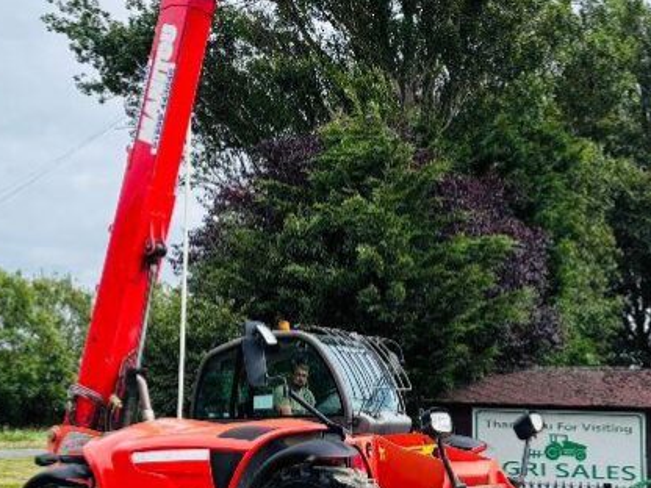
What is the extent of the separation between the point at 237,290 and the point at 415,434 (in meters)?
9.72

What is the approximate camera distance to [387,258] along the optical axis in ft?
57.1

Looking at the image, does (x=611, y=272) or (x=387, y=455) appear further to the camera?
(x=611, y=272)

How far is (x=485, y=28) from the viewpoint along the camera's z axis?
22.9 m

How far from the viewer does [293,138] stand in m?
21.4

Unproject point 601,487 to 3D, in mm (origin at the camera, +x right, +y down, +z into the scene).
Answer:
(4371, 3851, 16558)

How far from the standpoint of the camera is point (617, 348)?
146ft

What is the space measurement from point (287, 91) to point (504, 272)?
7.76 m

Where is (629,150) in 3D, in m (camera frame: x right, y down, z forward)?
(11.51, -3.52, 39.77)

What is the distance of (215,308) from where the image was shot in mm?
18408

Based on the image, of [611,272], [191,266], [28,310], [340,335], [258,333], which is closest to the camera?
[258,333]

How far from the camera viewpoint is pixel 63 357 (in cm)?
7328

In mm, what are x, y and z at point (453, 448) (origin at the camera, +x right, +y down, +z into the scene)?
(1095, 1754, 8994)

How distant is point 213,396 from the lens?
9.82 metres

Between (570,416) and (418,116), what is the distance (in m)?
7.83

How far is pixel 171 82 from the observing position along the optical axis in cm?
1181

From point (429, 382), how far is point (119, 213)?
7.87 meters

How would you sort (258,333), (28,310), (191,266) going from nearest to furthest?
(258,333) → (191,266) → (28,310)

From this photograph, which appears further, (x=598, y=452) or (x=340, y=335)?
(x=598, y=452)

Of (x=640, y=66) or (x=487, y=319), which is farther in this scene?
(x=640, y=66)

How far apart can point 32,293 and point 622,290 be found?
46.8 metres

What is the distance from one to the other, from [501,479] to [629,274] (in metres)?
34.9

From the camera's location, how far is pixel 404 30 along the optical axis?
2367 cm
